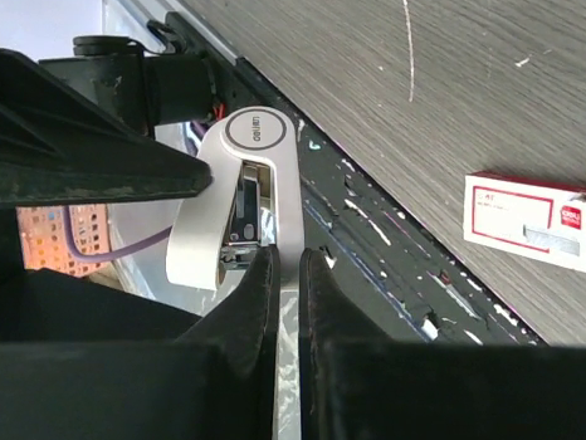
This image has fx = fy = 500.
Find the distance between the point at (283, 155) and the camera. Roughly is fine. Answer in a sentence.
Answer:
The estimated depth of the point at (283, 155) from the camera is 0.16 m.
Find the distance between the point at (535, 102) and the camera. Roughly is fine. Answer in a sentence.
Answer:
The estimated depth of the point at (535, 102) from the camera is 0.23 m.
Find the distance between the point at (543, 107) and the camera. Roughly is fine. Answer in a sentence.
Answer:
The estimated depth of the point at (543, 107) from the camera is 0.23 m.
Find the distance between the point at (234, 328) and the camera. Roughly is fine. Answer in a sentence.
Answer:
The estimated depth of the point at (234, 328) from the camera is 0.09 m.
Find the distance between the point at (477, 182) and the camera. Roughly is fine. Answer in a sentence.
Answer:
The estimated depth of the point at (477, 182) from the camera is 0.25 m.
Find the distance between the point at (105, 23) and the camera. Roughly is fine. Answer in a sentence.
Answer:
The estimated depth of the point at (105, 23) from the camera is 0.68 m.
